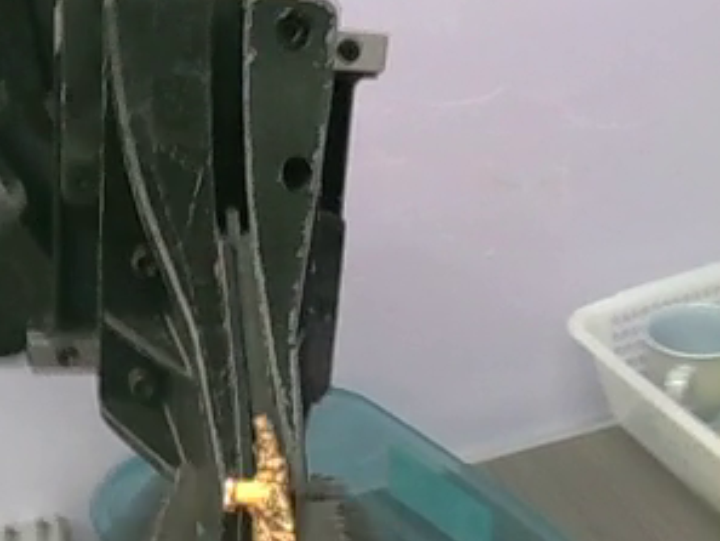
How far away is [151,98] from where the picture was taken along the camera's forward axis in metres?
0.205

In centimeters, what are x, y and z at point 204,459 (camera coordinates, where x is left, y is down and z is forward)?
(2.9, 3.6, 17.5)

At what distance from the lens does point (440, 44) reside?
759 mm

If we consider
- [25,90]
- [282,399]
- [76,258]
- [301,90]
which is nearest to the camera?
[282,399]

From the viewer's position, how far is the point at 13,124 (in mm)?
289

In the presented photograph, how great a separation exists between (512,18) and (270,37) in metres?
0.586

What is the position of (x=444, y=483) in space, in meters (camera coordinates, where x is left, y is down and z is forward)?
(-0.063, 0.160, 0.706)

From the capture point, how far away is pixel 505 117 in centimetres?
79.6

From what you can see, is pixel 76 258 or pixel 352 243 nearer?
pixel 76 258

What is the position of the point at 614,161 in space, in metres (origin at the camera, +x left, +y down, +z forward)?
(-0.212, -0.089, 0.837)

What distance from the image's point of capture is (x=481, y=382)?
0.886 m

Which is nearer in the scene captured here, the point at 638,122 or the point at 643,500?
the point at 643,500

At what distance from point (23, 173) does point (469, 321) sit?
23.78 inches

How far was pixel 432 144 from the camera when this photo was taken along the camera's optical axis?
0.788 metres

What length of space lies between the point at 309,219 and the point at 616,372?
2.040 ft

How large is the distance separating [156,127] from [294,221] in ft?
0.117

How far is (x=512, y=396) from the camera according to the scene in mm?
901

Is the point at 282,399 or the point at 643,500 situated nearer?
the point at 282,399

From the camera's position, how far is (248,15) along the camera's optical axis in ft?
0.696

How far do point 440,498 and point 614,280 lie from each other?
11.27 inches

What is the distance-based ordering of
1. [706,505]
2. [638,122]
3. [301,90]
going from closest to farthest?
[301,90] → [706,505] → [638,122]

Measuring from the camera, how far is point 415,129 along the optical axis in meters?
0.779

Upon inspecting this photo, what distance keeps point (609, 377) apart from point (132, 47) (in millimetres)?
675
